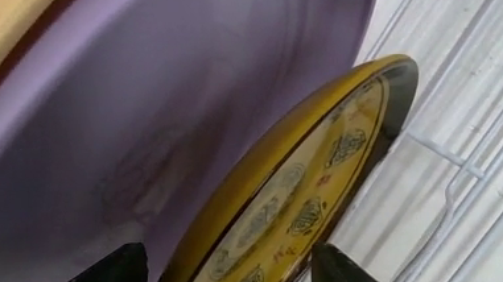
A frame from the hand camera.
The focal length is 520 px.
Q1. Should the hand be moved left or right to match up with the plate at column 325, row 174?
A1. right

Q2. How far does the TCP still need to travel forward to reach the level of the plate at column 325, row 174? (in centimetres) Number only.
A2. 6.8

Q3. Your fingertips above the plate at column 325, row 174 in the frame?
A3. no

